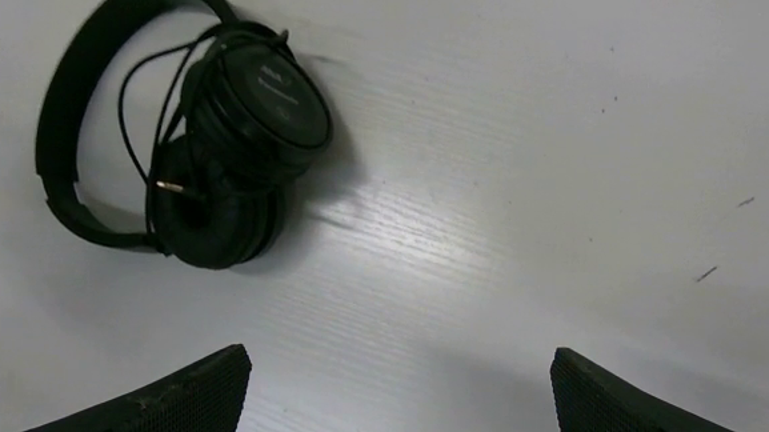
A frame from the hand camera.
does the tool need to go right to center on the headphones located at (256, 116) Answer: No
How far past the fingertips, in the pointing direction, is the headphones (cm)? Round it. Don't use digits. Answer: Twelve centimetres
